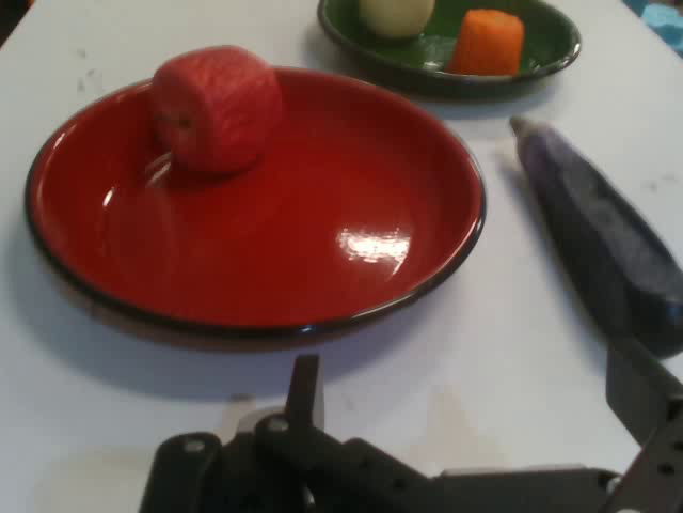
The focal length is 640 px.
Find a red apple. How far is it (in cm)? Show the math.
Position in the image: (212, 108)
Edge pixels: (203, 48), (234, 171)
Apparent size = √((234 − 203)² + (171 − 48)²) = 127 px
True size ≈ 7.3 cm
Distance from the camera = focal length × true size / apparent size = 640 × 7.3 / 127 = 36.8 cm
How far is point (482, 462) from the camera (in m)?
0.274
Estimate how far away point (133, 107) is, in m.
0.397
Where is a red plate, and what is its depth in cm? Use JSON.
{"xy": [351, 267], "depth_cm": 35.2}
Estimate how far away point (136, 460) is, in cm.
25.9
